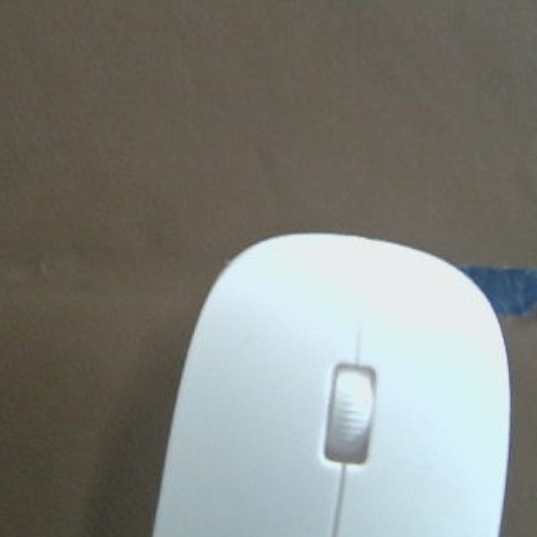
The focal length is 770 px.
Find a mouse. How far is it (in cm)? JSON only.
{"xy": [336, 454], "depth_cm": 11.8}
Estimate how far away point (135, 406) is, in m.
0.160
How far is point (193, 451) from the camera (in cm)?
11.9
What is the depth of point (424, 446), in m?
0.118
